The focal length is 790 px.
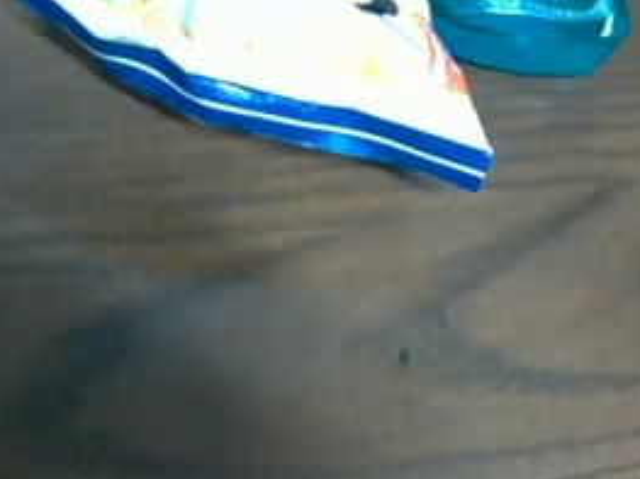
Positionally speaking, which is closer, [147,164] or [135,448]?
[135,448]

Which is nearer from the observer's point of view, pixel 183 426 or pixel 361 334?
pixel 183 426

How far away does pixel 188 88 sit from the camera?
8.94 inches

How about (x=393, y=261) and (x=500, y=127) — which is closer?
(x=393, y=261)

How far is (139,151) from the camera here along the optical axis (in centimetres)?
24.4

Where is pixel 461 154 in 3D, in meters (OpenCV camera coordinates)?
(0.044, -0.027, 0.245)

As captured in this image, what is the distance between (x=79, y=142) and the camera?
0.790 feet

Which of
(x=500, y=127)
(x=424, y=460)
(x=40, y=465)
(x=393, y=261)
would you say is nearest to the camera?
(x=40, y=465)

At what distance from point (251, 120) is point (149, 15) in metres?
0.04

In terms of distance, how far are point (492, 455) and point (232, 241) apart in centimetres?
10.0

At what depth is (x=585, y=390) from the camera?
0.803 ft

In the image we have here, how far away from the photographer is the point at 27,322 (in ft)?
0.71

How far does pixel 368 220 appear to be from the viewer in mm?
252

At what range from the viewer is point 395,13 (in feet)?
0.80

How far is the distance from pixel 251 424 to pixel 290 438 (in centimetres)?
1.1

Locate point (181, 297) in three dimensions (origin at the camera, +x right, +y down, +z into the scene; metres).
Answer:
(-0.039, 0.017, 0.229)

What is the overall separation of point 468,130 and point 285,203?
2.39 inches

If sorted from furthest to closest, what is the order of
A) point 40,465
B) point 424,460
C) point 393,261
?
point 393,261 > point 424,460 > point 40,465

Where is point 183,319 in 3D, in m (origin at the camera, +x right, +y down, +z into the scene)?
(-0.038, 0.023, 0.226)

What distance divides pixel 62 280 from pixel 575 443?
0.16 metres

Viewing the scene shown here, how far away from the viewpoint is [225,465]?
212 millimetres

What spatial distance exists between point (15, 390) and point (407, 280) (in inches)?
4.53

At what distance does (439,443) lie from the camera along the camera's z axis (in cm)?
22.7
